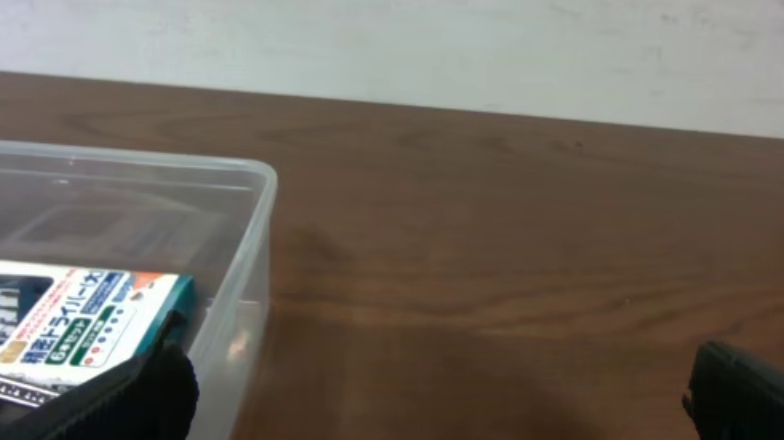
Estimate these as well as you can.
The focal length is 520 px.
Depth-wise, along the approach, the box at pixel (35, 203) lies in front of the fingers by 191 millimeters.
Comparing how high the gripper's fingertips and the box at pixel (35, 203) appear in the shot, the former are lower.
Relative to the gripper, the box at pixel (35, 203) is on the left.
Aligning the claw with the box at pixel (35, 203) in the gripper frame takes 231 millimeters to the left and 55 millimeters down.
